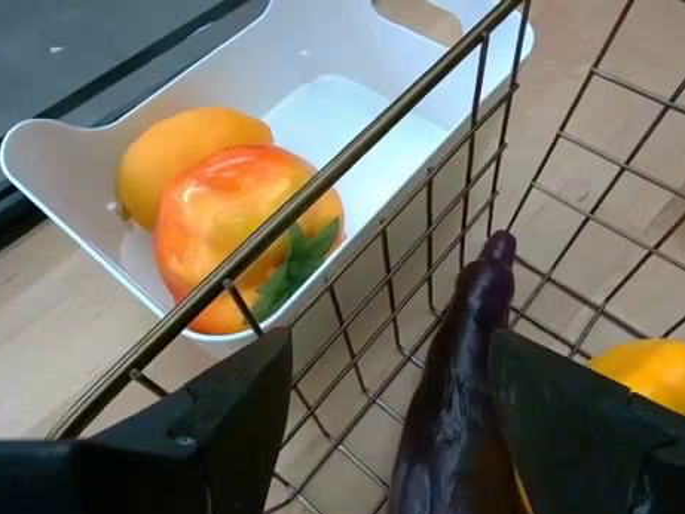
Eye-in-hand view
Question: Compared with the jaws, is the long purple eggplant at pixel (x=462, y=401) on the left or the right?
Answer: right

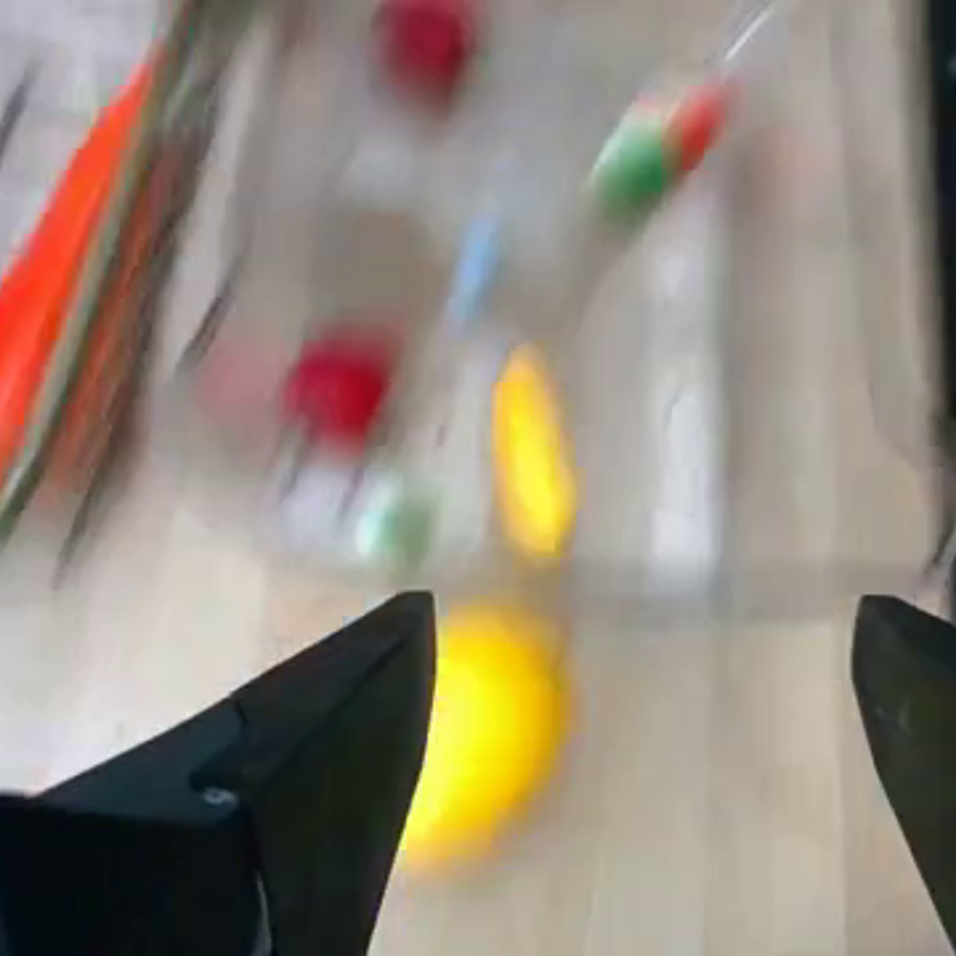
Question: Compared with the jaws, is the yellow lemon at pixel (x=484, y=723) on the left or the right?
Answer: left

